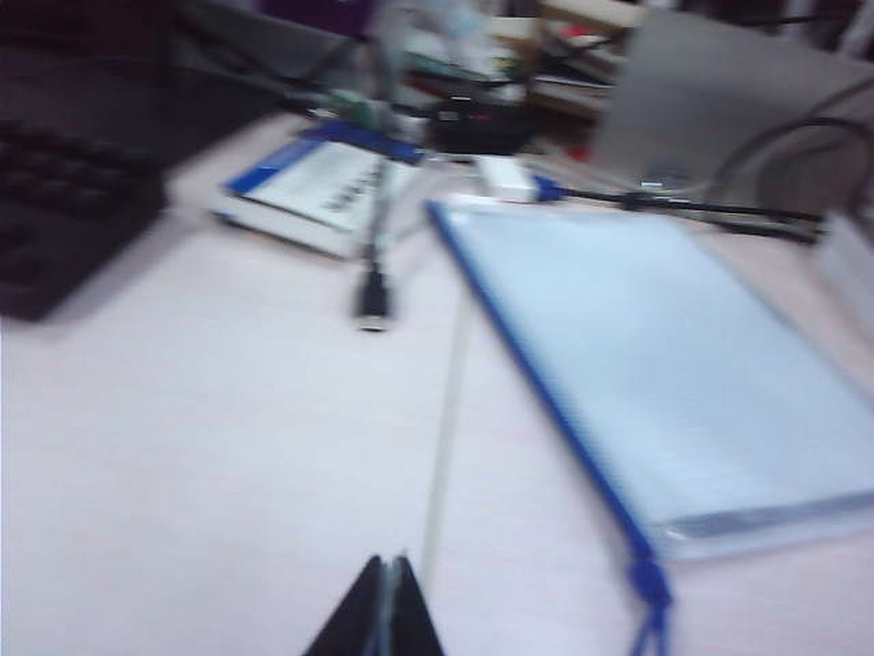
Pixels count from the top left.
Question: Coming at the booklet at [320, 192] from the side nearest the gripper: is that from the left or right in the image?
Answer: right

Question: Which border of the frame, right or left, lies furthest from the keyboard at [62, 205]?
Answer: right

